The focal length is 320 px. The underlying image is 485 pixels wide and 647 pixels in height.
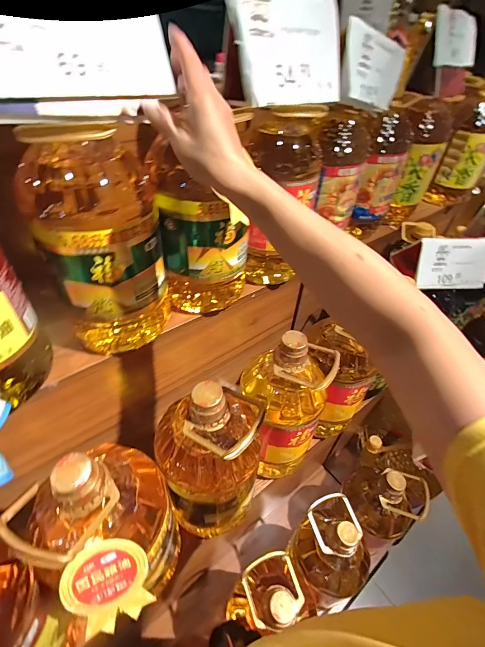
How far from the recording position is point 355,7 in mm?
766

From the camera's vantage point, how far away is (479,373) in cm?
25.9

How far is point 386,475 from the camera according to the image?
27.32 inches

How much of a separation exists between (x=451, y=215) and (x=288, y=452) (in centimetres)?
109.0

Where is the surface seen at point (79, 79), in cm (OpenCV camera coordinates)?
(-17.0, -25.3, 32.9)

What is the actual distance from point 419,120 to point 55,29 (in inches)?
32.53

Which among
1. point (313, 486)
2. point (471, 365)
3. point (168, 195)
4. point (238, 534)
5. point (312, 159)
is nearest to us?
point (471, 365)

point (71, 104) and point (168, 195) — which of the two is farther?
point (168, 195)

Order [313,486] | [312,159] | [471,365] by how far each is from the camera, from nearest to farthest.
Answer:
1. [471,365]
2. [312,159]
3. [313,486]

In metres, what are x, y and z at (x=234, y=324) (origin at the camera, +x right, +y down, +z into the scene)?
(-0.020, 0.002, 0.741)

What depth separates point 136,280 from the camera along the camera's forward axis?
18.07 inches

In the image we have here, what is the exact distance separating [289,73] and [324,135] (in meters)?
0.164

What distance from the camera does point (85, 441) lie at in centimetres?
58.3

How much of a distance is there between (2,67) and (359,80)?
55.5 cm

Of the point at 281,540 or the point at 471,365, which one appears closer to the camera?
the point at 471,365

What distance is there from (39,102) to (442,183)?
1.174 meters

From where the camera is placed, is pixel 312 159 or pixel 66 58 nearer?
pixel 66 58

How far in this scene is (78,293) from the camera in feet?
1.417

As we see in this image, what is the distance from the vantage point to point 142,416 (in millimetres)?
703

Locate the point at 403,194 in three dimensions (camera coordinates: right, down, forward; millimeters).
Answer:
(438, -351, 860)

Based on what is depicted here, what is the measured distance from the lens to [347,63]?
1.745ft

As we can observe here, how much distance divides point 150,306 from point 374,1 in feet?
3.053

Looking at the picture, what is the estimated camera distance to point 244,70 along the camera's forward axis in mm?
440
